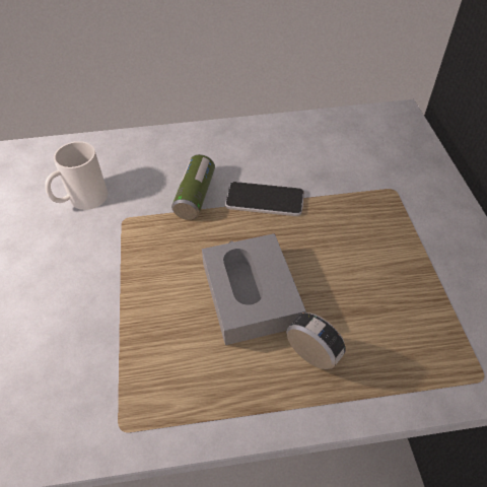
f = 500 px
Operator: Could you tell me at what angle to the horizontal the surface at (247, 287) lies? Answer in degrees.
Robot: 0 degrees.
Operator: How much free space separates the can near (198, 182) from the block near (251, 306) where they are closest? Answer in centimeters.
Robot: 10.0 centimetres.
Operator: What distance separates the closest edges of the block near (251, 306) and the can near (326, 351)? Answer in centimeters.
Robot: 0.7 centimetres.
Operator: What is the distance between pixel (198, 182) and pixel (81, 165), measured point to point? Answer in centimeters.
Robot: 21.0 centimetres.
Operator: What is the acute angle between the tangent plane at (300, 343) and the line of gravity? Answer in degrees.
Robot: 0 degrees.
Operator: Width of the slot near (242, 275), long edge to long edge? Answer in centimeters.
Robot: 4.7 centimetres.
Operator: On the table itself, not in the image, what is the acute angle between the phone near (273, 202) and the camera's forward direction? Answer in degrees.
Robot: 80 degrees.
